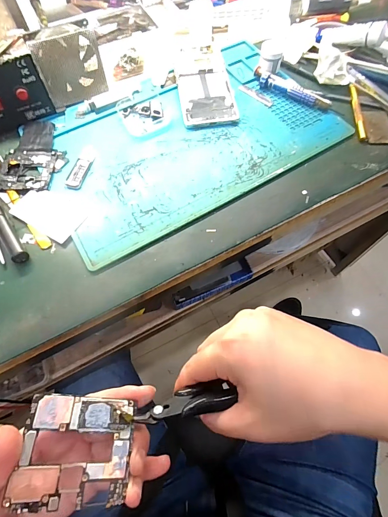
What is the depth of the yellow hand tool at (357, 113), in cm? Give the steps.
Edge pixels: (351, 84), (363, 142)
True span across the view ≈ 8.1 cm
Span in the image = sqrt((363 - 351)^2 + (142 - 84)^2) = 59 px
Focal length ≈ 290 px
Depth = focal length * true span / span in the image = 290 * 8.1 / 59 = 39.8 cm
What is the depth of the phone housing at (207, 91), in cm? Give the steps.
Edge pixels: (199, 49), (212, 125)
True span across the view ≈ 11.2 cm
Span in the image = sqrt((212 - 199)^2 + (125 - 49)^2) = 77 px
Depth = focal length * true span / span in the image = 290 * 11.2 / 77 = 42.2 cm
